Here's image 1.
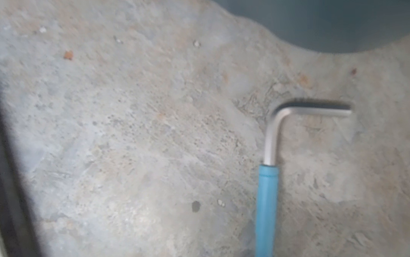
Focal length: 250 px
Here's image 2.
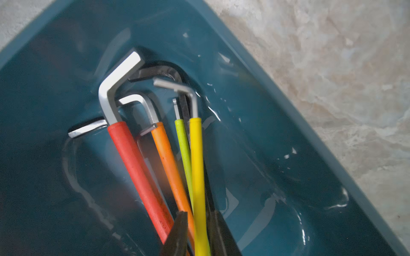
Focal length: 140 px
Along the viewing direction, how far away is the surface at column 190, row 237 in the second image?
122 mm.
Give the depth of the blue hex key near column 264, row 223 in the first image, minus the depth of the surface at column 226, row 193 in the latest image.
-45 mm.
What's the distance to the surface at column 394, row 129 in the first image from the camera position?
81 mm.
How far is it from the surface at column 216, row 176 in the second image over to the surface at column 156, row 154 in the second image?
59 mm.
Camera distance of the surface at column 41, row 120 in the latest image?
93 mm.
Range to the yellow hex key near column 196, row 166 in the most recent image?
102 mm.
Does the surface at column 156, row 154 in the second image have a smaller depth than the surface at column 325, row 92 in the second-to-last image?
No.
